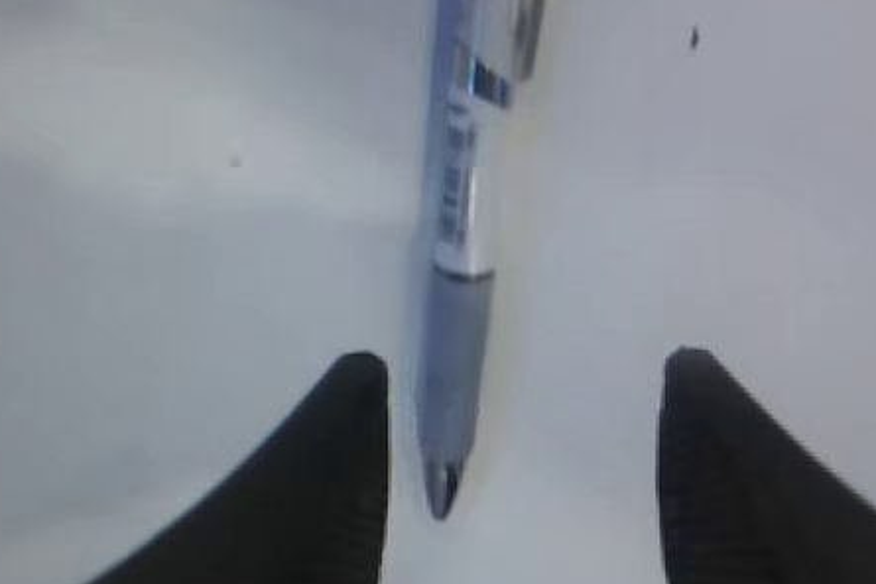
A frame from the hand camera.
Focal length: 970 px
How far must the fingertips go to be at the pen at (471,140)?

approx. 6.1 cm

